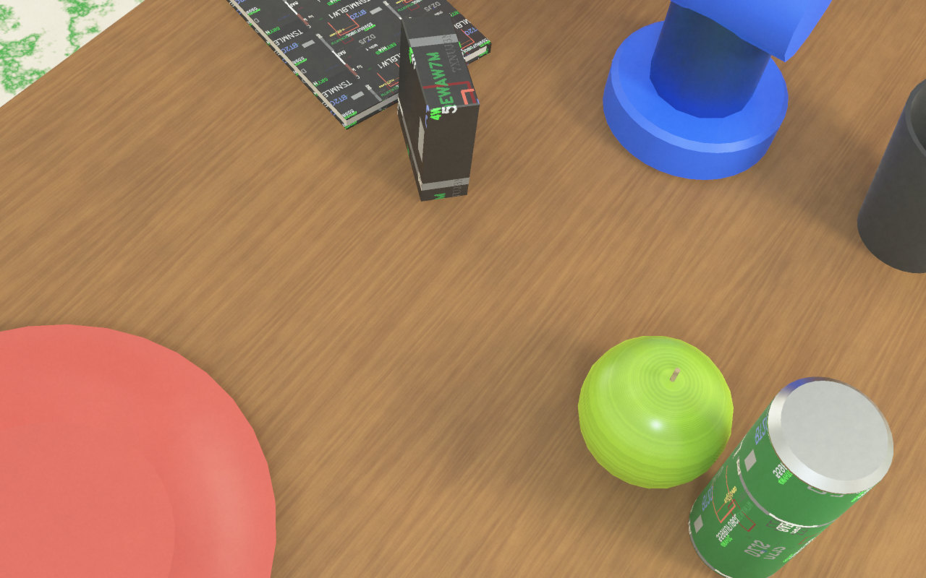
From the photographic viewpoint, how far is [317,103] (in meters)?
0.676

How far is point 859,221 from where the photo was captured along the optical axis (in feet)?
2.144

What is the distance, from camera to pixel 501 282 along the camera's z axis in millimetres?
615

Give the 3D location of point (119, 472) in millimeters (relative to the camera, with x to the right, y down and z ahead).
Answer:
(-175, 94, 530)

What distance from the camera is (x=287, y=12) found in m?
0.703

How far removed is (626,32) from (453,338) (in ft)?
0.919

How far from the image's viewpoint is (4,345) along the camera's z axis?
54.9cm

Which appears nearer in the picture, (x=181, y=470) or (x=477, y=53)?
(x=181, y=470)

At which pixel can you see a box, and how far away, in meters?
(436, 106), 0.571 meters

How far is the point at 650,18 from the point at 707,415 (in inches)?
13.76

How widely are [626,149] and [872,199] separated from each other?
0.154 metres

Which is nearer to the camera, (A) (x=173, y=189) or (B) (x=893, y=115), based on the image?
(A) (x=173, y=189)

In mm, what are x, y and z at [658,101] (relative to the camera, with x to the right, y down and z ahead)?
(123, -118, 654)

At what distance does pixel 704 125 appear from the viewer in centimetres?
64.6

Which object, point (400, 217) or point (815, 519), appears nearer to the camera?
point (815, 519)

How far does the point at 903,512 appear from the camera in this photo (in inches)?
21.97

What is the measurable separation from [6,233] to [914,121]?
0.537 metres

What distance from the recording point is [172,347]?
0.575 metres
